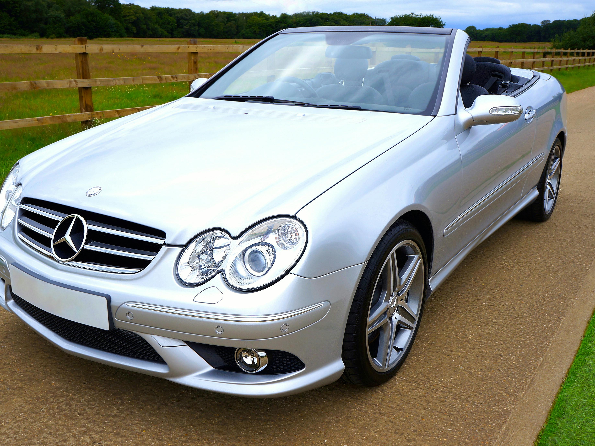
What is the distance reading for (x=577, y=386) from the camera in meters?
2.46

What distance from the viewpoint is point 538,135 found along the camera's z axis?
4086mm

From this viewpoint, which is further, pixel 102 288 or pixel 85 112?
pixel 85 112

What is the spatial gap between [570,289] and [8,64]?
1859cm

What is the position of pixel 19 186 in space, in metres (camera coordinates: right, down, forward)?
(-1.23, -0.16, 2.51)

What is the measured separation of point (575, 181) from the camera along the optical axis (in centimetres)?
622

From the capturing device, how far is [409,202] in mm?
2326

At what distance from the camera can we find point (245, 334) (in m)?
1.81

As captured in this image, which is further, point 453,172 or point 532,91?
point 532,91

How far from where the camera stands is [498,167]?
131 inches

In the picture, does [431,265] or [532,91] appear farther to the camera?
[532,91]

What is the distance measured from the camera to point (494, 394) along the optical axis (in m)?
2.40

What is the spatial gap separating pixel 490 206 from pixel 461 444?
163cm

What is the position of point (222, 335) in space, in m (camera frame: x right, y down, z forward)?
(-0.24, 0.36, 1.83)

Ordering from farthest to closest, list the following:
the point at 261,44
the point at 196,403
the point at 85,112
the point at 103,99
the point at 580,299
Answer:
1. the point at 103,99
2. the point at 85,112
3. the point at 261,44
4. the point at 580,299
5. the point at 196,403

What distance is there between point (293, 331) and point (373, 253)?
493mm

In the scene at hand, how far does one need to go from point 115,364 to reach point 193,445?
407 mm

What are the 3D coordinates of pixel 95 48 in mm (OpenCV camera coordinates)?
(-2570, -2229, 7208)

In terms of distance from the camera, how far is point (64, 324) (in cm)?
215

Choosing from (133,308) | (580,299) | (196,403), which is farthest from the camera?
(580,299)

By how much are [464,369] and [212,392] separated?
1223mm

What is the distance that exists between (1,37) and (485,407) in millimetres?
39582

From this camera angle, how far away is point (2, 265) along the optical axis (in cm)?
230
